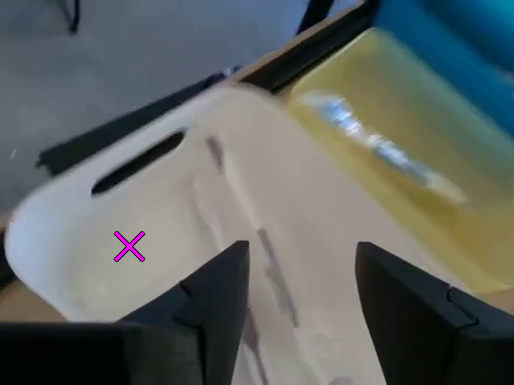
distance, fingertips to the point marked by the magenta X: 134 mm
